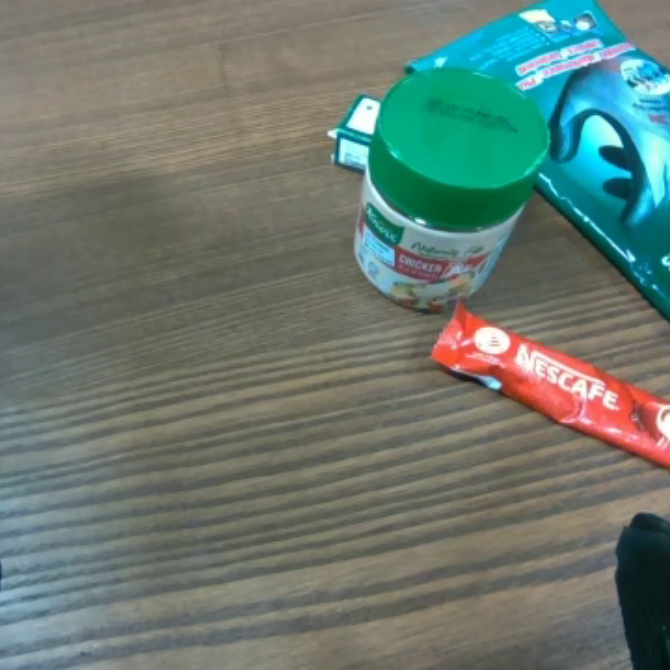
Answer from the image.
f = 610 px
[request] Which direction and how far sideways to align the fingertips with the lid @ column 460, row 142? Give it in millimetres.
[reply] right by 55
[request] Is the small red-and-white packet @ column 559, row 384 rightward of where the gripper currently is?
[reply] yes
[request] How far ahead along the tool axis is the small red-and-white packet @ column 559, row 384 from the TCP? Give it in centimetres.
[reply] 14.8
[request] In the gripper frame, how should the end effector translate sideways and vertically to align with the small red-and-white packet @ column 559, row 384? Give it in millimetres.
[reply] right by 104 and down by 57
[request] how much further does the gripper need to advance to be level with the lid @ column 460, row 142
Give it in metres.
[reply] 0.161
